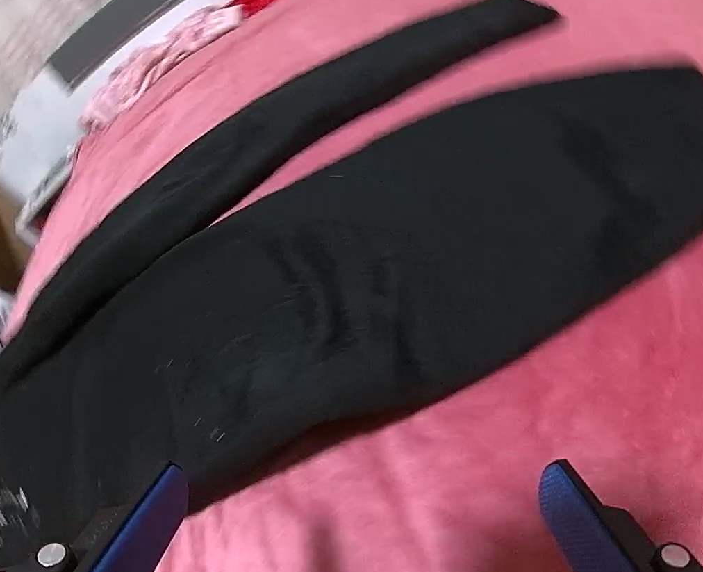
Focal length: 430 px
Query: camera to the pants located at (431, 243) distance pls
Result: 20.6 centimetres
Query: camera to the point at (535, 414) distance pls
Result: 14.9 centimetres
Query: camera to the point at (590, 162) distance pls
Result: 19.2 centimetres
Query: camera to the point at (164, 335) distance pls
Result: 26.0 centimetres
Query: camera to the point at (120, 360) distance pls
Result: 26.9 centimetres
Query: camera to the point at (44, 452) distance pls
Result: 26.2 centimetres
